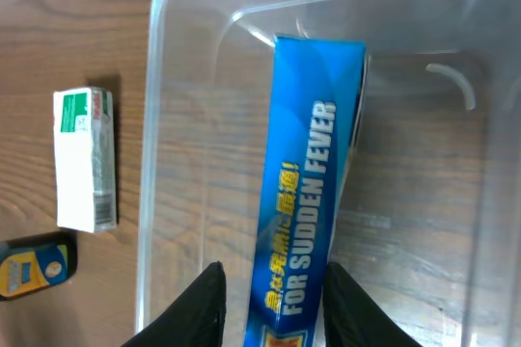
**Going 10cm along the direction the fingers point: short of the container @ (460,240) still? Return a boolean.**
false

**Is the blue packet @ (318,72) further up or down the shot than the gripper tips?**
up

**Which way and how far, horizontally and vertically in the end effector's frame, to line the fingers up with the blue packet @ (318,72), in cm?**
right 1.1cm and up 6.1cm

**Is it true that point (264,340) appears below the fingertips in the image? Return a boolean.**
true

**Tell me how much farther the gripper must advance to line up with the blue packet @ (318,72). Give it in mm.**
8mm

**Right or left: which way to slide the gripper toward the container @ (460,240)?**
right

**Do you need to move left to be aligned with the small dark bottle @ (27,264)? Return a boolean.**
true

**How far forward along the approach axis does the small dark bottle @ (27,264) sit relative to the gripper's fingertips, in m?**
0.140m

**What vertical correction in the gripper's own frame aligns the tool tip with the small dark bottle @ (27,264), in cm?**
down 11.5cm

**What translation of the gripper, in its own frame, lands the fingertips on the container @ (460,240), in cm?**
right 9.6cm, down 2.7cm and forward 6.0cm

